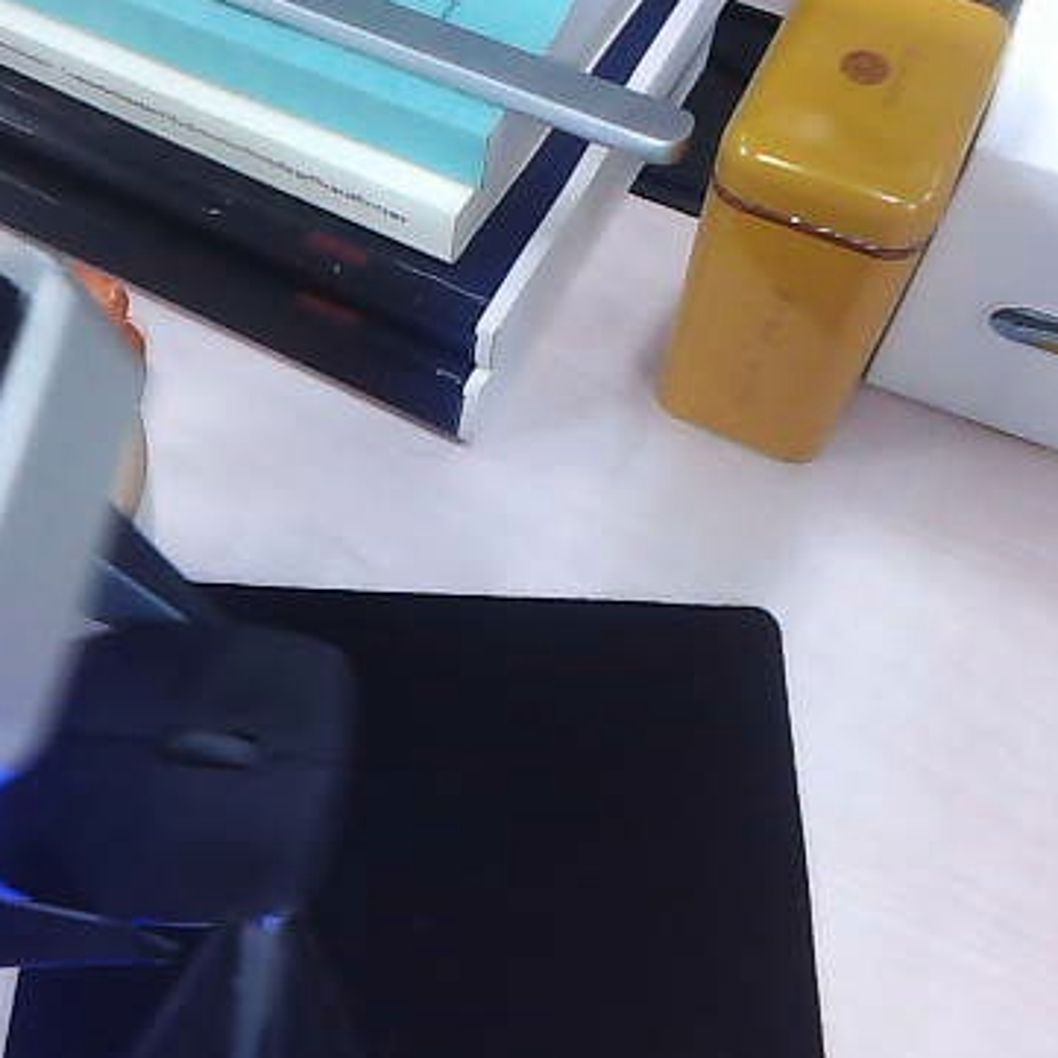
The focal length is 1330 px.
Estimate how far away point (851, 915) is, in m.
0.38
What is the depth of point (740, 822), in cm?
39.6
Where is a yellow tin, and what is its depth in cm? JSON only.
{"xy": [851, 127], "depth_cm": 35.7}
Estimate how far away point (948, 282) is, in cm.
41.1
